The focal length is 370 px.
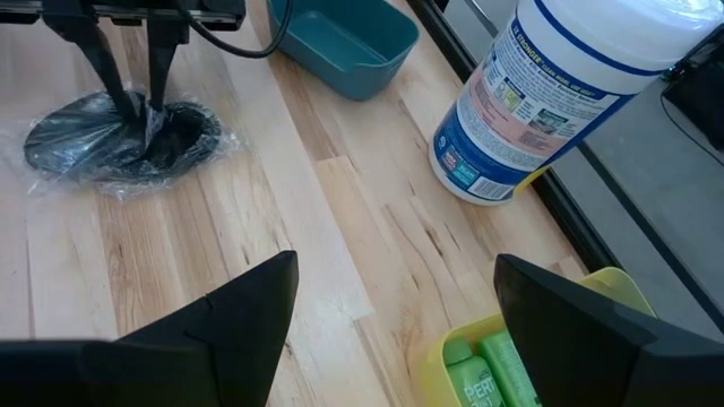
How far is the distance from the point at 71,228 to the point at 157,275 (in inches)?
2.88

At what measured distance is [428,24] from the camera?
49.3 centimetres

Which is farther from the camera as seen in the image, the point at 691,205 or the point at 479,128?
the point at 691,205

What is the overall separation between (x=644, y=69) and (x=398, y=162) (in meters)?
0.21

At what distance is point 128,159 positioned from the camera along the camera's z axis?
294 millimetres

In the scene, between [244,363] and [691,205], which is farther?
[691,205]

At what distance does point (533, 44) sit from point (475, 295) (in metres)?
0.21

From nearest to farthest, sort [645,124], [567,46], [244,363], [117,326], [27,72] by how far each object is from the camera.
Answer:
[244,363]
[567,46]
[117,326]
[27,72]
[645,124]

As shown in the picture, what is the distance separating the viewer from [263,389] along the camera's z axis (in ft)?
0.27

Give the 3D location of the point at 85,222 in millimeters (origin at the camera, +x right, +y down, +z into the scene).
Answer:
(-209, 12, 275)

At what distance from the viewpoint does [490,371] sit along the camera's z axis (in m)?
0.28

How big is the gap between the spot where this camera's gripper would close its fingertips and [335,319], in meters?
0.19

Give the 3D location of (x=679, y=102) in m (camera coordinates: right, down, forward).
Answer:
(1.926, -0.631, 2.208)

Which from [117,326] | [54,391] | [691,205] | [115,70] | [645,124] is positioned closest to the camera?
[54,391]

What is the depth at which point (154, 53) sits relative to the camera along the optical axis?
0.28 metres

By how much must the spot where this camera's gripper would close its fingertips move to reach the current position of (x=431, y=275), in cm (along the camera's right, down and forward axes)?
(5.1, 4.3, 21.7)

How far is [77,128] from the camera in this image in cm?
29.0

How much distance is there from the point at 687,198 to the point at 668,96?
78.5cm

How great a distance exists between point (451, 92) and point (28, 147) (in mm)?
414

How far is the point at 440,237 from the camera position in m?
0.35

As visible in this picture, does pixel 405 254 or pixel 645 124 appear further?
pixel 645 124

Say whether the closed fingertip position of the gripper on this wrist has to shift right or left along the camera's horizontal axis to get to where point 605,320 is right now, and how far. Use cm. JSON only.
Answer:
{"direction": "right", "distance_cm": 3.3}

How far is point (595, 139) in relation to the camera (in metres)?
1.91

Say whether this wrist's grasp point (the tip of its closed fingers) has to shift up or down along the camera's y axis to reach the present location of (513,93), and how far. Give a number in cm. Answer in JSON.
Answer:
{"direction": "up", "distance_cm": 10.1}

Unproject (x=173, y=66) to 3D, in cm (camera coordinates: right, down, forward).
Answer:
(-18.7, -14.0, 36.4)

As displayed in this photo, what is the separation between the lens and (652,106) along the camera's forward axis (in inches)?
85.86

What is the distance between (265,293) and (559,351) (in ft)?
0.21
